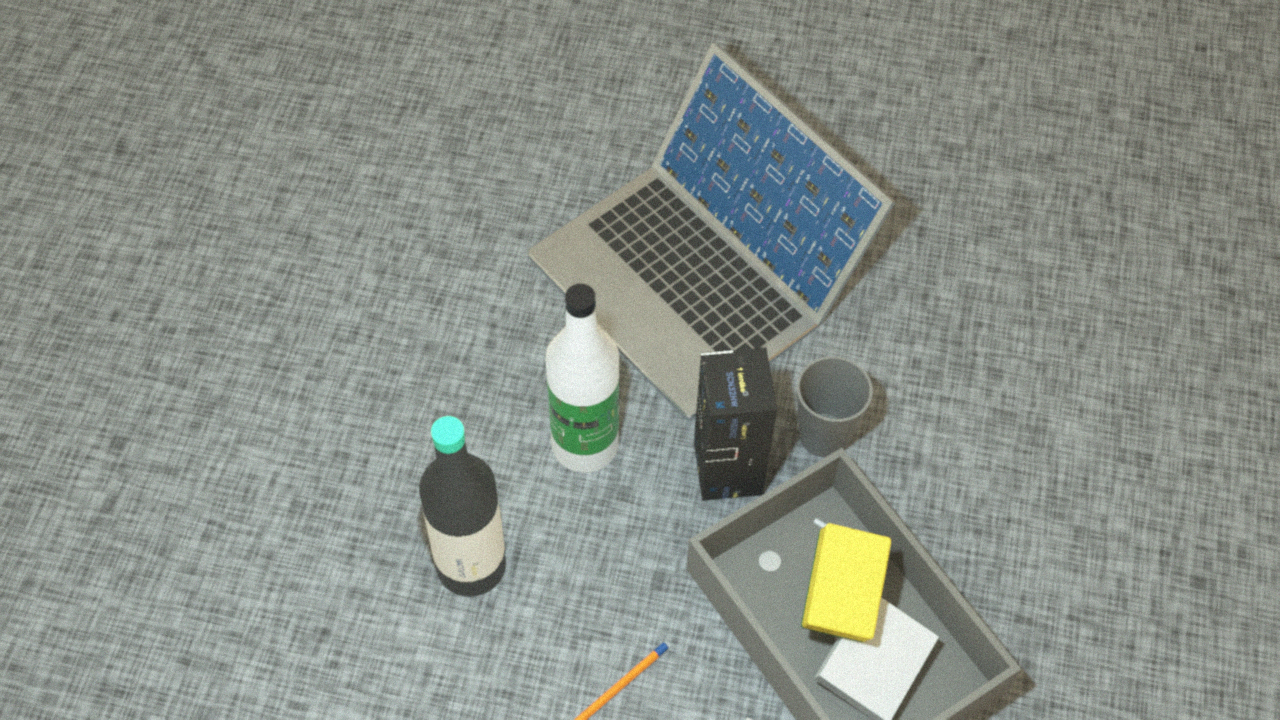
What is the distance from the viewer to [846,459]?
1819mm

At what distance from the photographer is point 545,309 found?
2002mm

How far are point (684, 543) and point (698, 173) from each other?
1.553 ft

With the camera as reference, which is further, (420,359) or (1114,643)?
(420,359)

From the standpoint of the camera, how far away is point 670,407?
1935 millimetres

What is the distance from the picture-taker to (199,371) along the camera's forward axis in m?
1.952

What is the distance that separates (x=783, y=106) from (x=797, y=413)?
353 mm

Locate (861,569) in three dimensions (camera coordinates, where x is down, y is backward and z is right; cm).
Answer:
(21.3, -171.8, 22.5)

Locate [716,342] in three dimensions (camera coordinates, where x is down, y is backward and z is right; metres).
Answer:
(-0.020, -1.967, 0.089)

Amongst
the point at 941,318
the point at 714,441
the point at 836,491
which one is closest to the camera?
the point at 714,441

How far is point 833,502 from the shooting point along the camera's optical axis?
73.70 inches

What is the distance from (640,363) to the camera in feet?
6.401

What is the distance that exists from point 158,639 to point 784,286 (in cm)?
80.9

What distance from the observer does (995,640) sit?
1.714 m

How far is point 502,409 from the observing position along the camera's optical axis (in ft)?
6.336

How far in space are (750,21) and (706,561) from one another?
2.694ft

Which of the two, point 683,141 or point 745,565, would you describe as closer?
point 745,565

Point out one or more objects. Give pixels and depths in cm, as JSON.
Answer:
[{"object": "laptop", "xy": [720, 234], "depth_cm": 204.7}, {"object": "bottle", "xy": [583, 387], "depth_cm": 173.1}]
